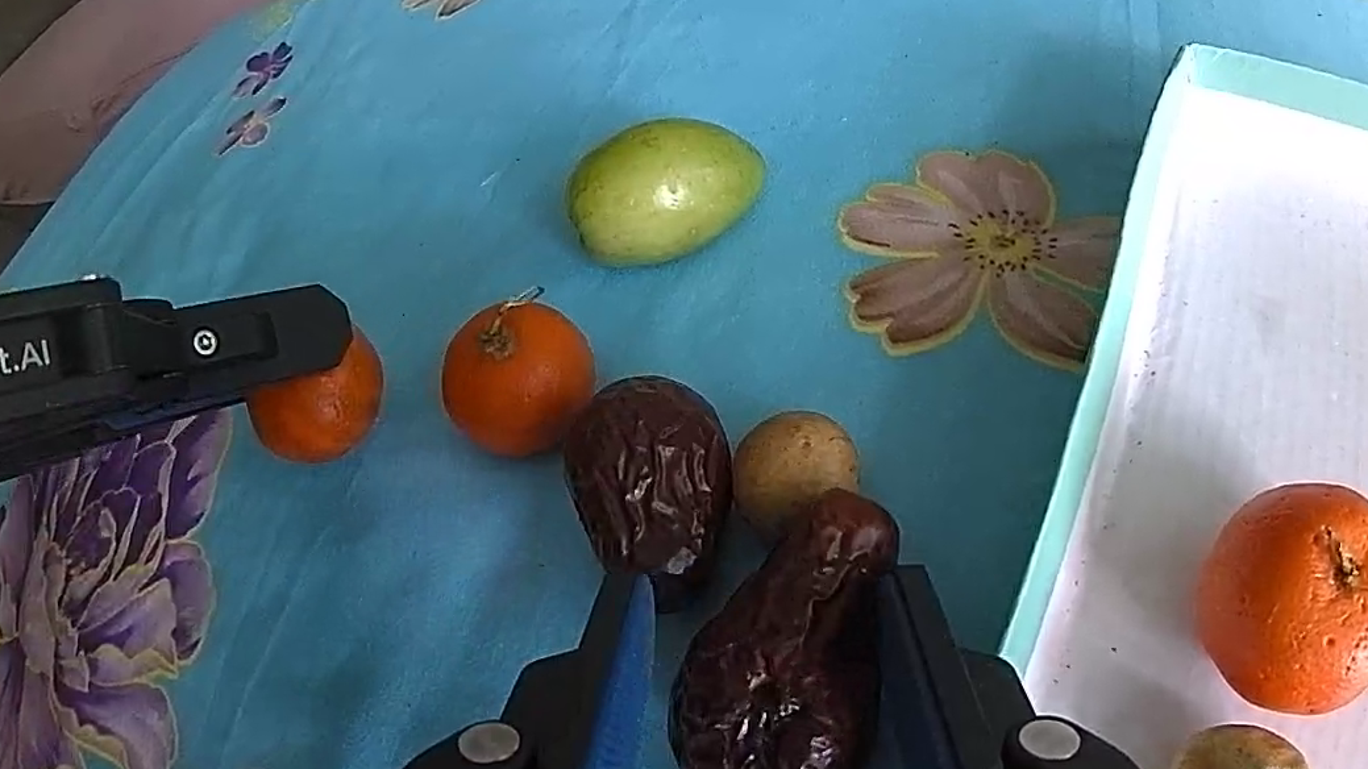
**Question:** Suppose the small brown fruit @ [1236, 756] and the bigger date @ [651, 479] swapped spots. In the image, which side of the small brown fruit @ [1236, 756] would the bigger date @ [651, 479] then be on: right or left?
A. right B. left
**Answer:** A

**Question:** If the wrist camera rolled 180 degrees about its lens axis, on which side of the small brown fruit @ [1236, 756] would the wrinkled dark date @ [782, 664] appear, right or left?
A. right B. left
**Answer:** A

